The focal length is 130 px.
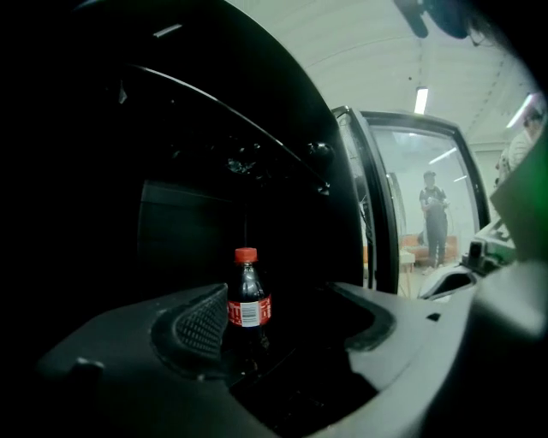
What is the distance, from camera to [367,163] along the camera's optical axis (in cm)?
20.1

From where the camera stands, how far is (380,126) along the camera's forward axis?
0.210 meters

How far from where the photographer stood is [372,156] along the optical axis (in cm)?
19.0

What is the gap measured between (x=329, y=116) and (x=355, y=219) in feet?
0.714

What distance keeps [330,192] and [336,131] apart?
5.42 inches

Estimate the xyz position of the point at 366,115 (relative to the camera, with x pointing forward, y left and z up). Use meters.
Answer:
(0.209, -0.206, 0.234)

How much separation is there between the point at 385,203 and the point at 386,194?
1.5cm

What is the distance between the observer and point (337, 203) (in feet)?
0.771

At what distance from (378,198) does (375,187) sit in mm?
21

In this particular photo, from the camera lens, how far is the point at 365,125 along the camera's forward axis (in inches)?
7.84

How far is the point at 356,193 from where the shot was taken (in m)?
0.214

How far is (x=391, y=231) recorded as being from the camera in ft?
0.557

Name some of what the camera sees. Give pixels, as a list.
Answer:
- bottle [247,304]
- person [436,215]

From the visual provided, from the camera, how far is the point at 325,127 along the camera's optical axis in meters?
0.236

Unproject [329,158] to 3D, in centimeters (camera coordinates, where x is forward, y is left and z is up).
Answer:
(24.4, -11.3, 12.6)
